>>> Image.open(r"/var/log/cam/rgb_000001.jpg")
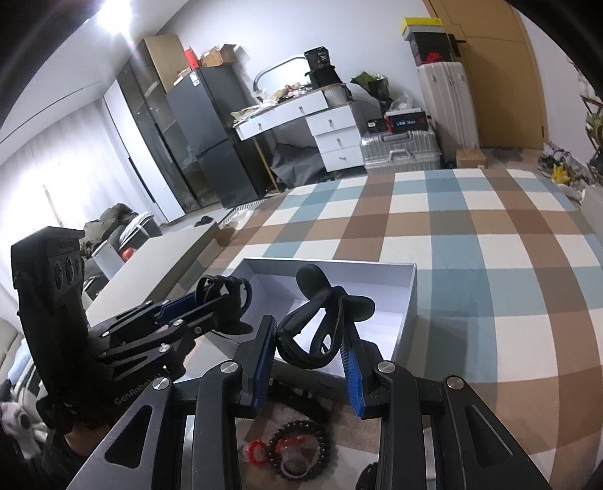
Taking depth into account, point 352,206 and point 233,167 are one hundred eighty-six centimetres apart.
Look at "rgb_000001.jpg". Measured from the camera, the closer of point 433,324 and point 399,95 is point 433,324.
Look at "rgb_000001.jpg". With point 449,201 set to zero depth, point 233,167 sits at one hundred sixty-eight centimetres.
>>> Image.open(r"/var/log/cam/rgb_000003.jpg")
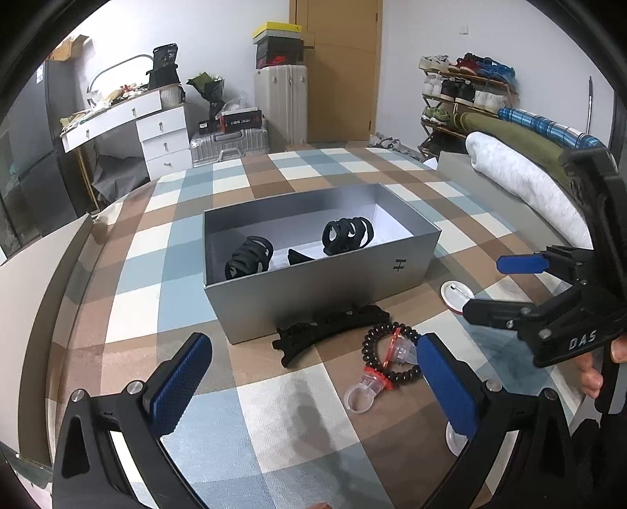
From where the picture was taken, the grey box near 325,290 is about seventeen centimetres away.
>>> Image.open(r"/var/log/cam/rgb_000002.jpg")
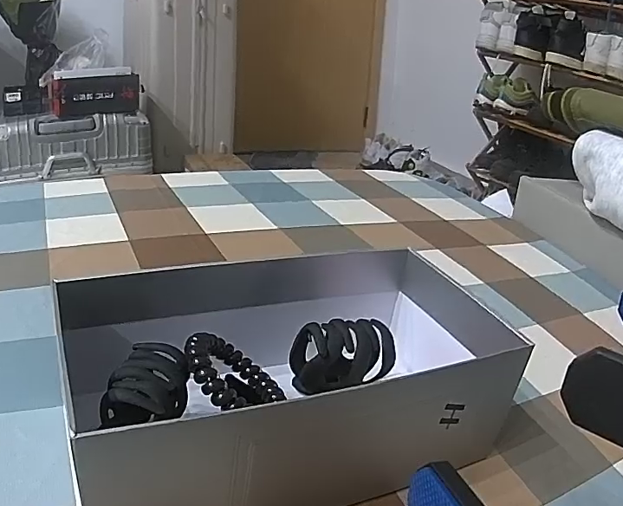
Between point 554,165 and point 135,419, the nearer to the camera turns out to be point 135,419.
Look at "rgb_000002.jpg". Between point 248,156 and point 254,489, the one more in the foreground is point 254,489.
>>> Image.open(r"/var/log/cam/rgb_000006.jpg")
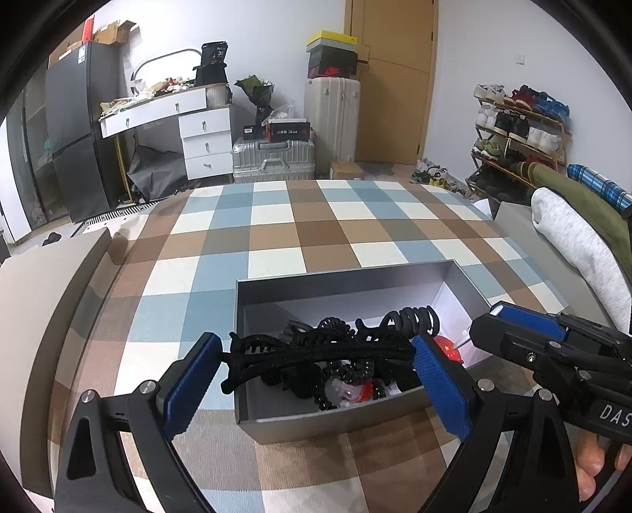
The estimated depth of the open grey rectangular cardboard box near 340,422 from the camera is eleven centimetres.
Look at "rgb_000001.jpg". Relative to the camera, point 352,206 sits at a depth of forty-one centimetres.
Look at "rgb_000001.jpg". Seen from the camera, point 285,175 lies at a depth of one hundred ninety centimetres.
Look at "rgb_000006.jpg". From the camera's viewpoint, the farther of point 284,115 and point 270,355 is point 284,115.
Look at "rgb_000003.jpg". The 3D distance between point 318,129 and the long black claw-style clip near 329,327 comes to two hundred twenty-seven centimetres.
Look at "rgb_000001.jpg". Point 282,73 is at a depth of one hundred sixty-five centimetres.
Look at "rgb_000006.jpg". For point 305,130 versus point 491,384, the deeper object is point 305,130.
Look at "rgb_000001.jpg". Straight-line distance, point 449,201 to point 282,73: two hundred one centimetres.
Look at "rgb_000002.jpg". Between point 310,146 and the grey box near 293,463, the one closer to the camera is the grey box near 293,463.
